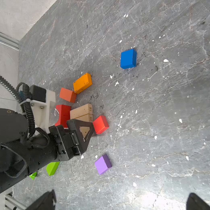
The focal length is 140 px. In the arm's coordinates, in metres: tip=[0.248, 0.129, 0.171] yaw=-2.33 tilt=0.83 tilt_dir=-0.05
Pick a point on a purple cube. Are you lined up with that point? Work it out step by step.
Purple cube: pixel (102, 164)
Spot straight below the gripper: (175, 164)
Gap right in the image ≈ -0.148 m
Gap up in the image ≈ -0.011 m
Image right, in the arm's axes = (cos(yaw), sin(yaw)) = (cos(-2.33), sin(-2.33)) = (-0.688, -0.725)
Image up, in the arm's axes = (-sin(yaw), cos(yaw)) = (0.725, -0.688)
Move = gap right × image right + gap up × image up = -0.148 × (-0.688, -0.725) + (-0.011) × (0.725, -0.688) = (0.094, 0.115) m
New position = tip + move = (0.248, 0.129) + (0.094, 0.115) = (0.342, 0.244) m
Distance to move = √(0.094² + 0.115²) = 0.149 m
Lined up (within 0.02 m)? 0.149 ≥ 0.02, so no
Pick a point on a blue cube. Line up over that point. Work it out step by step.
Blue cube: pixel (128, 59)
Spot straight below the gripper: (175, 164)
Gap right in the image ≈ -0.075 m
Gap up in the image ≈ 0.191 m
Image right, in the arm's axes = (cos(yaw), sin(yaw)) = (cos(-2.33), sin(-2.33)) = (-0.688, -0.725)
Image up, in the arm's axes = (-sin(yaw), cos(yaw)) = (0.725, -0.688)
Move = gap right × image right + gap up × image up = -0.075 × (-0.688, -0.725) + 0.191 × (0.725, -0.688) = (0.190, -0.077) m
New position = tip + move = (0.248, 0.129) + (0.190, -0.077) = (0.438, 0.052) m
Distance to move = √(0.190² + (-0.077)²) = 0.205 m
Already lined up (within 0.02 m)? 0.205 ≥ 0.02, so no
